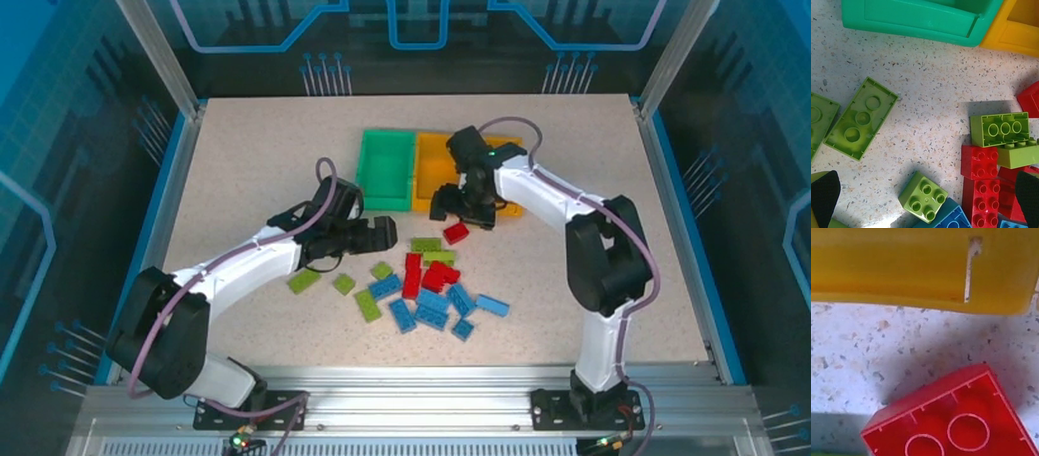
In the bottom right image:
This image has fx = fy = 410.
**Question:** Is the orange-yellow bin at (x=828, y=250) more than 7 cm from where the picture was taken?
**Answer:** Yep

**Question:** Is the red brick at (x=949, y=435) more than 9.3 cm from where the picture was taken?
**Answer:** Yep

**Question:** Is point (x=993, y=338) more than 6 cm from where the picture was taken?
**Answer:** Yep

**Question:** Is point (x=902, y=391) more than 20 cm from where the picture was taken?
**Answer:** Nope

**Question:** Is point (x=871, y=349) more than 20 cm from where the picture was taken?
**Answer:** Nope

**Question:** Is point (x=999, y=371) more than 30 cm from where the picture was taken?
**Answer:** Nope

